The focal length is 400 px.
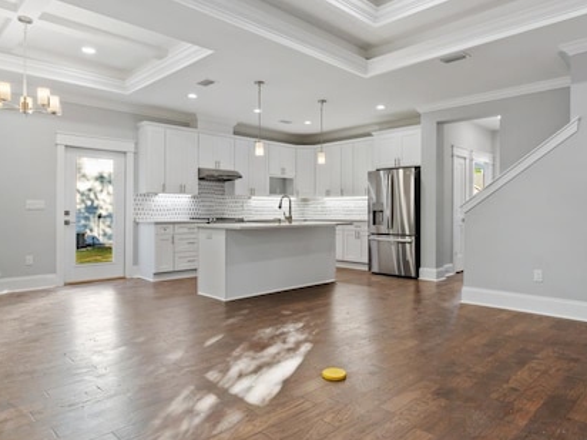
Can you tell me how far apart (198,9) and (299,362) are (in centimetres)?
301

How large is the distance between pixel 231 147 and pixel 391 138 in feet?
9.97

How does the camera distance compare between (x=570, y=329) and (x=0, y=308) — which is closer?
(x=570, y=329)

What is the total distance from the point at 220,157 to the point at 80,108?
2412 mm

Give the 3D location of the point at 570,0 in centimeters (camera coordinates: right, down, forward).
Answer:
(248, -197, 346)

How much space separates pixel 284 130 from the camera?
8837mm

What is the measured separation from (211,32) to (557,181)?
12.9ft

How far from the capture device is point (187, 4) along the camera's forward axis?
10.9 ft

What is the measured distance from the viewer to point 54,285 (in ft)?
20.2

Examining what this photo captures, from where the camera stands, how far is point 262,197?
8677 millimetres

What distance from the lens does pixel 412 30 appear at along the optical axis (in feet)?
14.5

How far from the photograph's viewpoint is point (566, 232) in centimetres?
426

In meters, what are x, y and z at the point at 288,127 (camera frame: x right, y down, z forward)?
(-0.10, -1.98, 8.50)

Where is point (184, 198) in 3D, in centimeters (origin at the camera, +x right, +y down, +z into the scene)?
(-202, -41, 756)

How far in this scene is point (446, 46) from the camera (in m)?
4.25

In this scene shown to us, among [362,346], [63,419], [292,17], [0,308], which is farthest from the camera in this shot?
[0,308]

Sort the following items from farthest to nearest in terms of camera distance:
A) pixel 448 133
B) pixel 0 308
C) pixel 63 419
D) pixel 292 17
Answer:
pixel 448 133, pixel 0 308, pixel 292 17, pixel 63 419

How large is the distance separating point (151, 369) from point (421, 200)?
513 centimetres

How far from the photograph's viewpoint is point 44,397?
99.8 inches

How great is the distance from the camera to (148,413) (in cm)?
231

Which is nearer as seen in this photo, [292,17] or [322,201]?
[292,17]

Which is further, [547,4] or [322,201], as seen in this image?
[322,201]

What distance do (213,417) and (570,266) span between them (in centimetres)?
396
